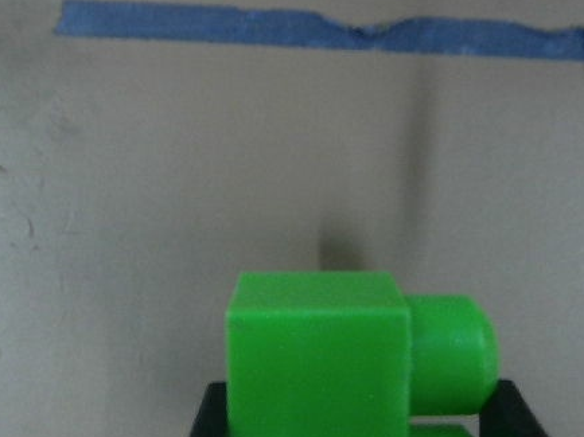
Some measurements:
The 3D distance between pixel (357,81) and pixel (276,34) comes to 0.026 meters.
The 3D distance between pixel (224,402) and pixel (425,350) comes to 0.047 meters.
The 3D distance between pixel (174,49) and pixel (284,429) comes to 0.107 meters.
From the viewpoint of this photo, pixel (425,350) is 0.139 meters away.
Measured from the camera, pixel (224,402) is 0.144 meters away.
